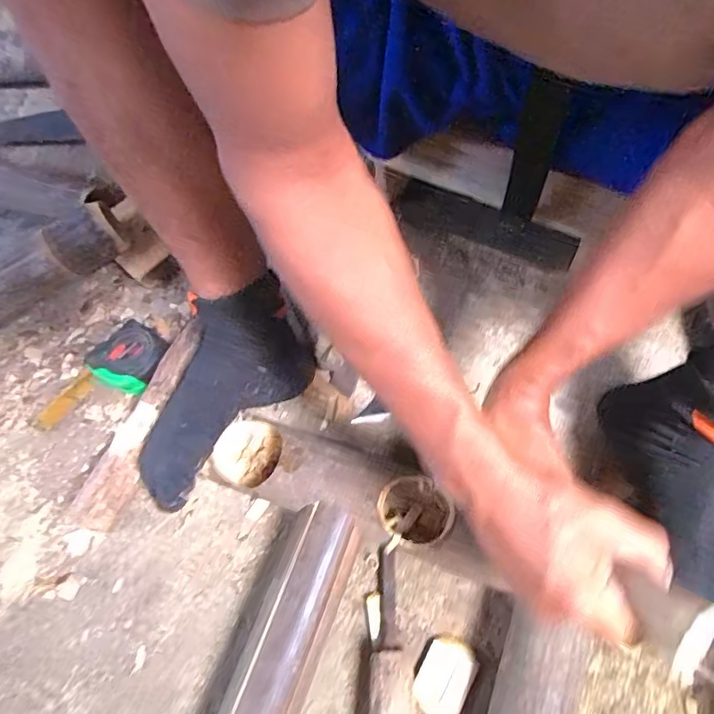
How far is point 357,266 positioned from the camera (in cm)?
29.7

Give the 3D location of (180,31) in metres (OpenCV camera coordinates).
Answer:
(-0.078, -0.146, 0.236)

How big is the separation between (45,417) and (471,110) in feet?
1.79

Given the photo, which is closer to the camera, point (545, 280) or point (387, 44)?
point (387, 44)

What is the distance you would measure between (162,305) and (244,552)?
322 millimetres

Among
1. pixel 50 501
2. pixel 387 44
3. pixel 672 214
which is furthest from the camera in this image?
pixel 50 501

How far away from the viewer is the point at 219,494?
540 millimetres

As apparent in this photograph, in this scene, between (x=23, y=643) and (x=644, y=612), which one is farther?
(x=23, y=643)

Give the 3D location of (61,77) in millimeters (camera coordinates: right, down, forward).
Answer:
(-195, -186, 356)

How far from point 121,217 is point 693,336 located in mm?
674

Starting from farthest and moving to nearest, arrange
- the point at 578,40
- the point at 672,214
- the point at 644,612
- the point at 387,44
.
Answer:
the point at 387,44 > the point at 672,214 > the point at 644,612 > the point at 578,40

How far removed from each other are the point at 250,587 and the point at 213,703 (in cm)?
9.9

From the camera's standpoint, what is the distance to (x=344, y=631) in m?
0.48

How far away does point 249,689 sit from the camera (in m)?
0.41

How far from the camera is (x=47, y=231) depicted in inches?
23.55

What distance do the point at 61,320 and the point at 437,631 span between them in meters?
0.57

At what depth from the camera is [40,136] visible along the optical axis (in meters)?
0.79

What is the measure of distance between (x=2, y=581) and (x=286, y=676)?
0.32m

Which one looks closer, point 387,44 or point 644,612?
point 644,612

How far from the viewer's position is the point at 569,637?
0.39 metres

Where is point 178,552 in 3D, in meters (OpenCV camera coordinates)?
(-0.177, 0.196, 0.522)

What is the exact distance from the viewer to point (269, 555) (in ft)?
1.67

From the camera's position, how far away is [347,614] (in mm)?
482
